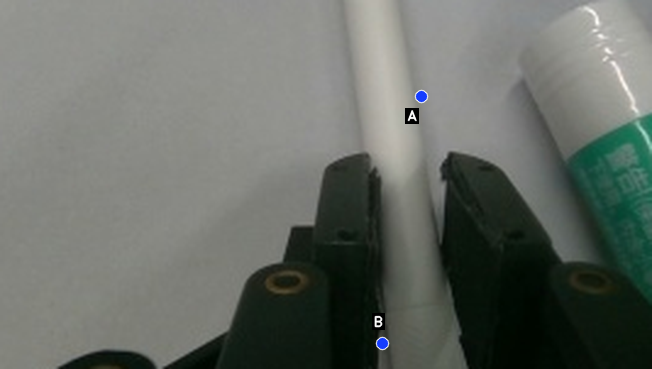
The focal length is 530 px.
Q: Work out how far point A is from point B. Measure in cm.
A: ~5.8 centimetres
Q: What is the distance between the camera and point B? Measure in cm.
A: ~9.2 centimetres
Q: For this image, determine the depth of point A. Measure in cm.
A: ~12.2 centimetres
